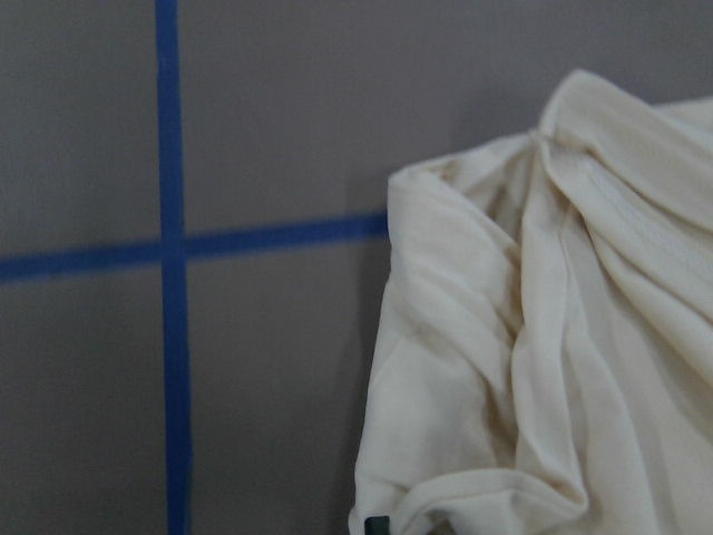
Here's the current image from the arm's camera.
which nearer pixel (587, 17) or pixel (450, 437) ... Pixel (450, 437).
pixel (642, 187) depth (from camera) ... 21.1 cm.
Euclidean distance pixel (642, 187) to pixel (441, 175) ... 8.2 cm.
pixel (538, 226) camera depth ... 20.6 cm.
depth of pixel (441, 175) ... 21.2 cm.
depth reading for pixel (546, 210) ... 20.9 cm.
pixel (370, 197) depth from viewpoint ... 22.3 cm.
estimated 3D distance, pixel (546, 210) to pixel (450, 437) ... 9.8 cm.
